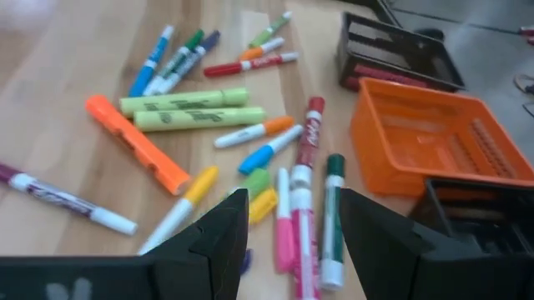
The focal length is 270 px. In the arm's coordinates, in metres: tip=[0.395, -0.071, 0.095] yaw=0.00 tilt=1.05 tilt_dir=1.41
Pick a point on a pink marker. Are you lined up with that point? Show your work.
Pink marker: at (284, 257)
Going straight down, the gripper lands at: (243, 268)
Offset right in the picture ~ 0.027 m
Offset up in the picture ~ 0.007 m
Picture right, in the arm's axes = (cos(yaw), sin(yaw)) = (cos(0.00), sin(0.00)) = (1.000, 0.000)
Picture up, in the arm's axes = (-sin(yaw), cos(yaw)) = (0.000, 1.000)
Move = offset right * picture right + offset up * picture up = 0.027 * (1.000, 0.000) + 0.007 * (0.000, 1.000) = (0.027, 0.007) m
New position = tip + move = (0.395, -0.071) + (0.027, 0.007) = (0.422, -0.064) m
Length of the move = sqrt(0.027**2 + 0.007**2) = 0.028 m
Lined up (within 0.02 m)? 0.028 >= 0.02, so no
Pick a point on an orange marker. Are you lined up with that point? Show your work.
Orange marker: at (169, 174)
Going straight down, the gripper lands at: (243, 268)
Offset right in the picture ~ -0.063 m
Offset up in the picture ~ 0.061 m
Picture right, in the arm's axes = (cos(yaw), sin(yaw)) = (cos(0.00), sin(0.00)) = (1.000, 0.000)
Picture up, in the arm's axes = (-sin(yaw), cos(yaw)) = (0.000, 1.000)
Move = offset right * picture right + offset up * picture up = -0.063 * (1.000, 0.000) + 0.061 * (0.000, 1.000) = (-0.063, 0.061) m
New position = tip + move = (0.395, -0.071) + (-0.063, 0.061) = (0.332, -0.010) m
Length of the move = sqrt((-0.063)**2 + 0.061**2) = 0.088 m
Lined up (within 0.02 m)? 0.088 >= 0.02, so no
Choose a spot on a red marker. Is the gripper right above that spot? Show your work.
Red marker: at (229, 69)
Going straight down, the gripper lands at: (243, 268)
Offset right in the picture ~ -0.031 m
Offset up in the picture ~ 0.213 m
Picture right, in the arm's axes = (cos(yaw), sin(yaw)) = (cos(0.00), sin(0.00)) = (1.000, 0.000)
Picture up, in the arm's axes = (-sin(yaw), cos(yaw)) = (0.000, 1.000)
Move = offset right * picture right + offset up * picture up = -0.031 * (1.000, 0.000) + 0.213 * (0.000, 1.000) = (-0.031, 0.213) m
New position = tip + move = (0.395, -0.071) + (-0.031, 0.213) = (0.364, 0.142) m
Length of the move = sqrt((-0.031)**2 + 0.213**2) = 0.215 m
Lined up (within 0.02 m)? 0.215 >= 0.02, so no
